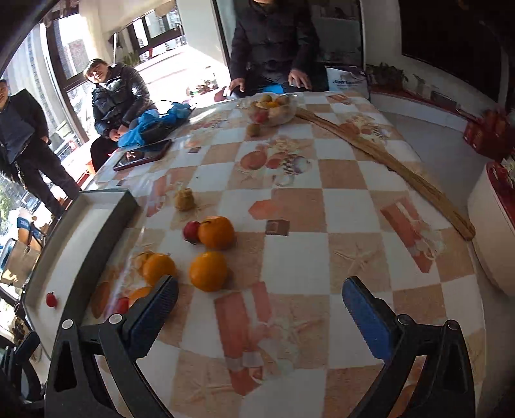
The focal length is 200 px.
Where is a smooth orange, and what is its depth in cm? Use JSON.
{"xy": [215, 231], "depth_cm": 18.4}
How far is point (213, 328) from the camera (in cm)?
15.0
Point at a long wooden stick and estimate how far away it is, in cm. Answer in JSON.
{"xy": [424, 187], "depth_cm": 19.3}
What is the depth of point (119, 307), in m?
0.149
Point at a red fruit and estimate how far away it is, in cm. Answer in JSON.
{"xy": [190, 232], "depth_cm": 20.0}
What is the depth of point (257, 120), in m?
0.346
